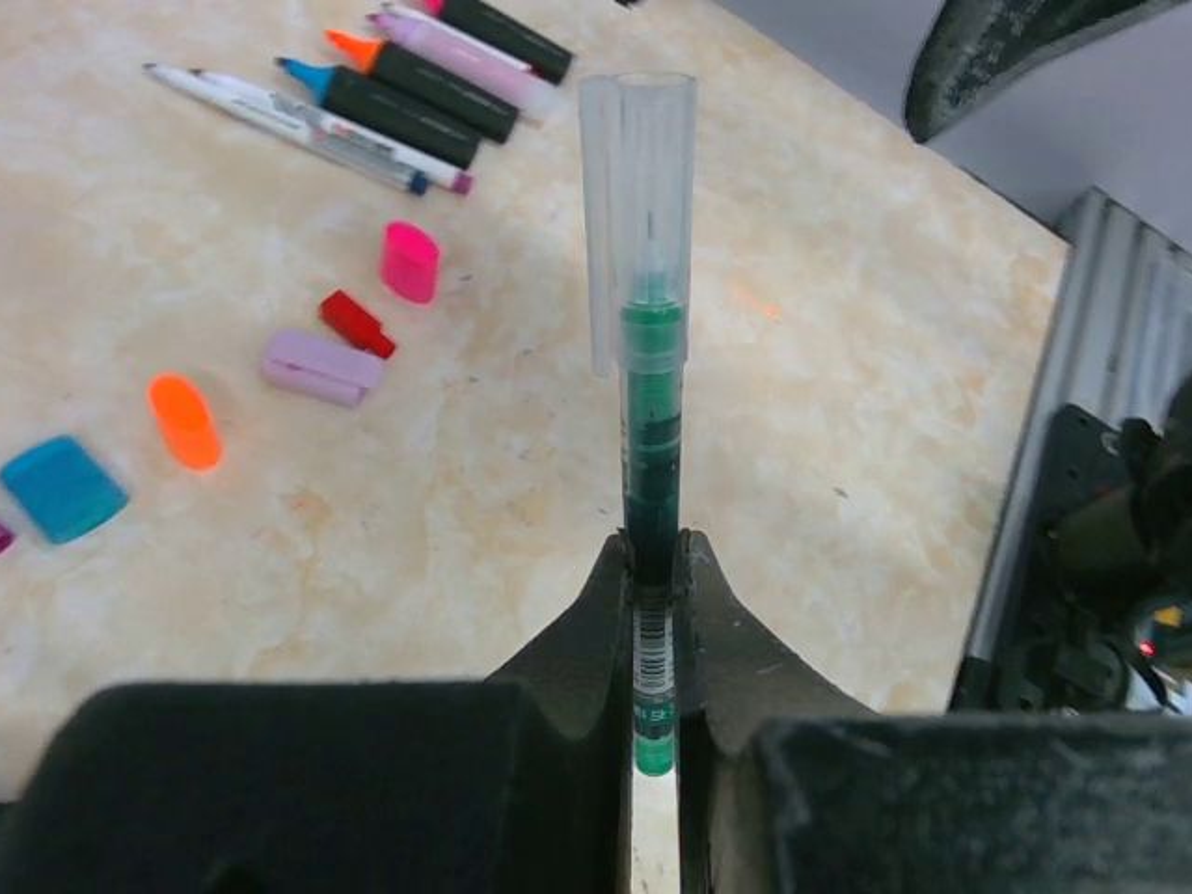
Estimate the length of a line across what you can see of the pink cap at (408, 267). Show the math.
Actual span ≈ 3.2 cm
Opposite edges: (406, 298), (413, 225)
Span in pixels = √((413 - 406)² + (298 - 225)²) = 73 px
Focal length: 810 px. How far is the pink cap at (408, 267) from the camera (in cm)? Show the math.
Depth = focal length · actual span / span in pixels = 810 · 3.2 / 73 = 35.5 cm
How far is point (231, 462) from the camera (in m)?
0.305
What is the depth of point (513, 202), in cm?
40.4
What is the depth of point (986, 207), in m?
0.539
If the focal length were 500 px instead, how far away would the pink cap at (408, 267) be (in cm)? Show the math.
Depth = focal length · actual span / span in pixels = 500 · 3.2 / 73 = 21.9 cm
